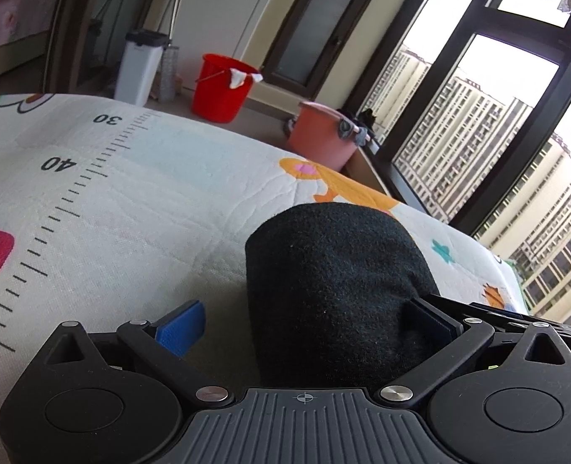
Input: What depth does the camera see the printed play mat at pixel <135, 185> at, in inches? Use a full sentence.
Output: From where the picture was taken, the printed play mat at pixel <135, 185> is about 8.8 in away.
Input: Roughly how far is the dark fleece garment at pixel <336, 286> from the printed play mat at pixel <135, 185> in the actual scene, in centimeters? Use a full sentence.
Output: The estimated distance from the printed play mat at pixel <135, 185> to the dark fleece garment at pixel <336, 286> is 17.7 cm.
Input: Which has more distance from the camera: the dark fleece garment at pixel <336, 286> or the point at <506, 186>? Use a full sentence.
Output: Of the point at <506, 186> and the dark fleece garment at pixel <336, 286>, the one farther from the camera is the point at <506, 186>.
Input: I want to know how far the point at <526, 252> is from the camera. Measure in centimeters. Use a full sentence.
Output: Looking through the camera, the point at <526, 252> is about 80.8 cm away.
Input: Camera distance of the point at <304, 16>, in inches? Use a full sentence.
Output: The point at <304, 16> appears at a camera distance of 64.8 in.
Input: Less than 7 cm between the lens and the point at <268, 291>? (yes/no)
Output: No
